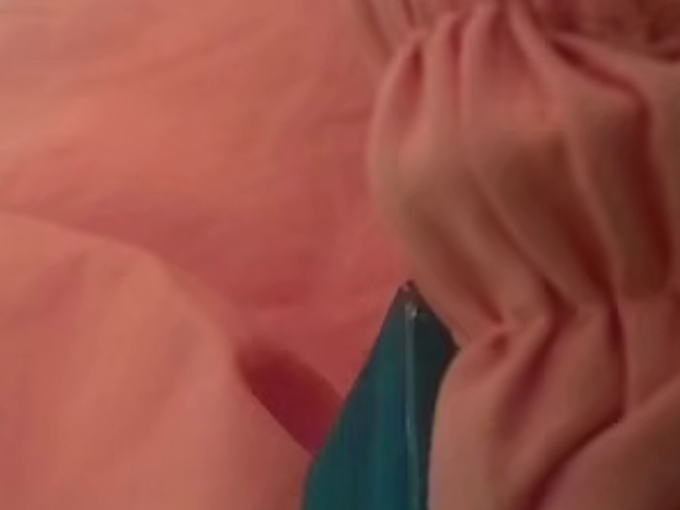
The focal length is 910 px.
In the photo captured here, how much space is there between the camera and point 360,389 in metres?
0.074

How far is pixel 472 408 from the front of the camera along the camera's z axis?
6.0 cm

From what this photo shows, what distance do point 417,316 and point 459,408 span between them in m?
0.015

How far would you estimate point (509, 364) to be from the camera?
0.060 m

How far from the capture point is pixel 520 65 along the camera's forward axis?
0.059 metres

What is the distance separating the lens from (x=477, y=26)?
2.37 inches

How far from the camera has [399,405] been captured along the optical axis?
71 millimetres

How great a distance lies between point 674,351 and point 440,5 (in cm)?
2.8

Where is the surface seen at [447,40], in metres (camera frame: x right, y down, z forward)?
(0.007, -0.015, 0.061)

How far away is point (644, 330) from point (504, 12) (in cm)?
2.3

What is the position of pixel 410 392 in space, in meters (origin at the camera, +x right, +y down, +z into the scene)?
(0.006, 0.011, 0.071)

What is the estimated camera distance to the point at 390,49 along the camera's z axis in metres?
0.065

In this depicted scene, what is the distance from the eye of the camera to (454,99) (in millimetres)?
59

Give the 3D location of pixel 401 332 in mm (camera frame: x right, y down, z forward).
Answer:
(5, 6, 75)

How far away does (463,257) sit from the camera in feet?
0.200

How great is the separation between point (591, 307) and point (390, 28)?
0.95 inches

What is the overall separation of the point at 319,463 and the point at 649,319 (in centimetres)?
2.8
